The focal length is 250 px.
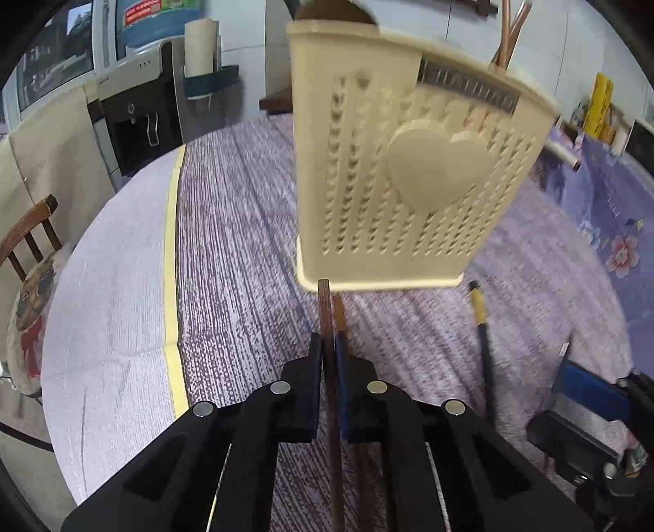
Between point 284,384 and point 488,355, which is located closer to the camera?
point 284,384

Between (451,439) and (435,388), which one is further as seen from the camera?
(435,388)

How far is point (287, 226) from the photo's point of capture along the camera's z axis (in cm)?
21.0

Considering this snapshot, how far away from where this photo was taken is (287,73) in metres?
0.683

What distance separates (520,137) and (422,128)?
0.057 meters

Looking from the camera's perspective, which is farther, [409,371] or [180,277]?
[180,277]

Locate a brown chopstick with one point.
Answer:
(326, 311)

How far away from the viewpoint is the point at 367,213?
0.123m

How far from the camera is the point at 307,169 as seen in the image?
3.97 inches

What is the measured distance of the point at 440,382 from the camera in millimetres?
133

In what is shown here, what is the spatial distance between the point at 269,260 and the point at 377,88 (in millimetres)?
141

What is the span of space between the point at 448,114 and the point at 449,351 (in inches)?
5.41

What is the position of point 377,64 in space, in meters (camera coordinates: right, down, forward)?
(0.017, -0.073, 0.063)

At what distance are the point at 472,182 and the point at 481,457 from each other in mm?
118

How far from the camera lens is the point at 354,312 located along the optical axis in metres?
0.162

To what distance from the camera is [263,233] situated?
203 mm

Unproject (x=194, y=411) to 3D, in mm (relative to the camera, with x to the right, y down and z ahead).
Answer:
(-42, 43, 63)

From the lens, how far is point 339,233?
0.438ft
